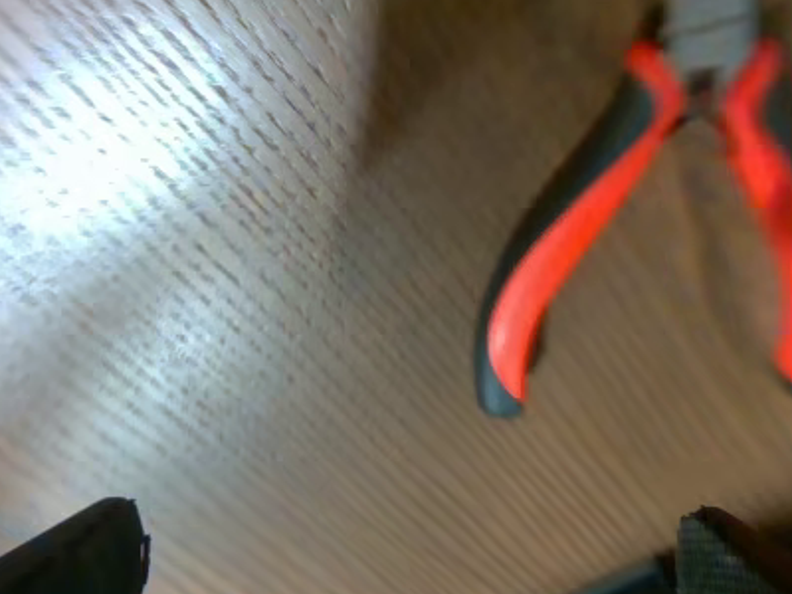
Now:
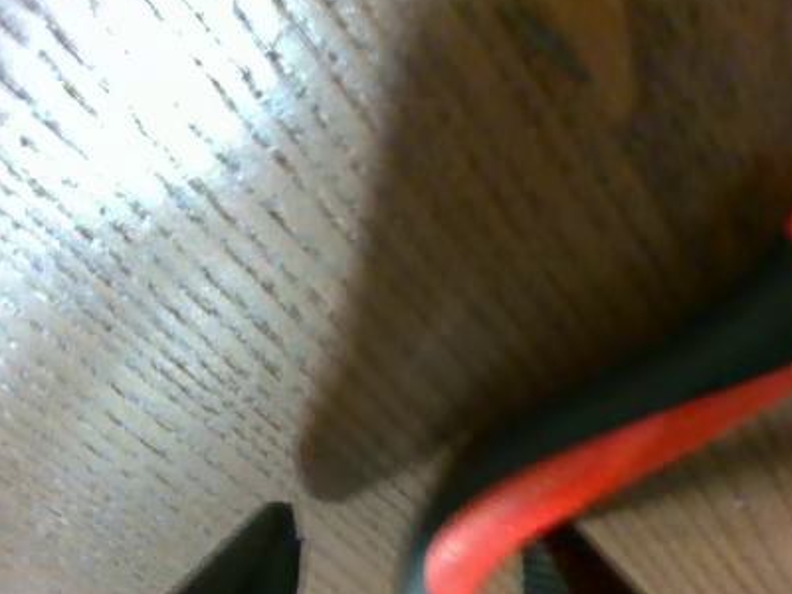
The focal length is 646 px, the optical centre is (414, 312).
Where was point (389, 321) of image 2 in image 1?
[387, 147]
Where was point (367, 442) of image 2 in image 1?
[374, 251]
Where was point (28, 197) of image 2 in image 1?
[161, 71]
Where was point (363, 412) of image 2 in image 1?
[371, 224]
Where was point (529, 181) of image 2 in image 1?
[466, 40]
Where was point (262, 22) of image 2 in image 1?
out of view
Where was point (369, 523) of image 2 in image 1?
[376, 329]
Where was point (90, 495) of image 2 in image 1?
[170, 325]
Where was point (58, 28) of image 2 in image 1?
out of view
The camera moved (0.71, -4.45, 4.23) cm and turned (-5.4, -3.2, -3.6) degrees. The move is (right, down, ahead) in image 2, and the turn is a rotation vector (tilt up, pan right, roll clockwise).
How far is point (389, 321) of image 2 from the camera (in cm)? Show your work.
Same point in image 1: (387, 147)
Lens distortion: small
Without the rotation = (387, 147) rotated by (5.4, 3.2, 3.6) degrees = (436, 80)
Disparity in y = 80 - 321 = -241 px
Pixels from centre = 80 - 312 = -232 px
Depth = (focal length × move down - pixels from centre × move ahead) / disparity = (646 × (-4.45) - (-232) × 4.23) / (-241) = (-2874.7 - (-981.36)) / (-241) = -1893.34 / (-241) = 7.9 cm
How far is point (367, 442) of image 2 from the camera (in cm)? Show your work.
Same point in image 1: (374, 251)
Lens distortion: small
Without the rotation = (374, 251) rotated by (5.4, 3.2, 3.6) degrees = (416, 188)
Disparity in y = 188 - 442 = -254 px
Pixels from centre = 188 - 312 = -124 px
Depth = (focal length × move down - pixels from centre × move ahead) / disparity = (646 × (-4.45) - (-124) × 4.23) / (-254) = (-2874.7 - (-524.52)) / (-254) = -2350.18 / (-254) = 9.3 cm
